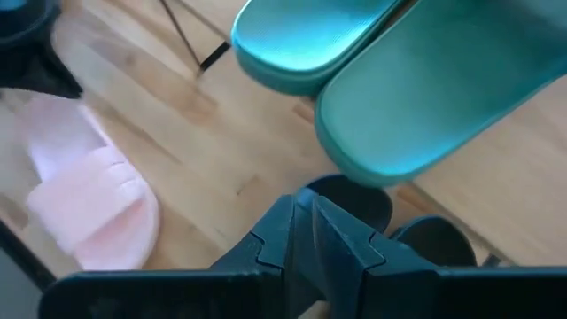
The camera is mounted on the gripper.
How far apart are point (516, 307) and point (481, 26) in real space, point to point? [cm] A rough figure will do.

About 20 cm

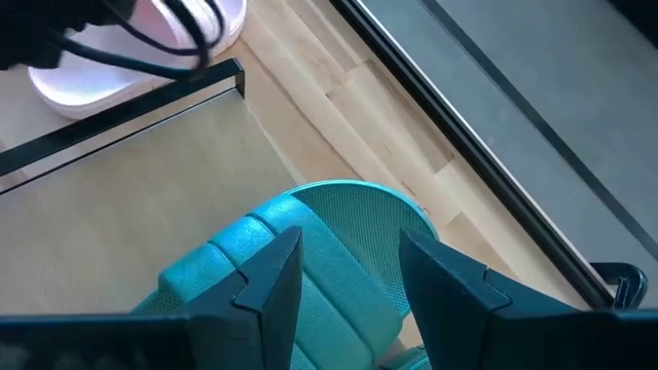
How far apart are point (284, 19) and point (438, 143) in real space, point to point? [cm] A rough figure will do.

About 26 cm

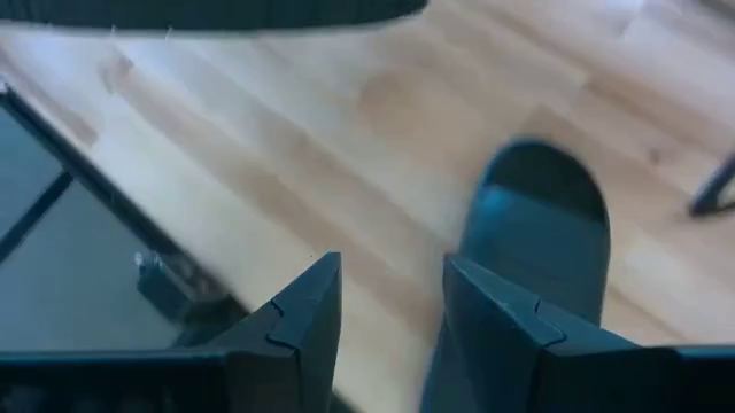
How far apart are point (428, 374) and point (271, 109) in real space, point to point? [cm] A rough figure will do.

About 25 cm

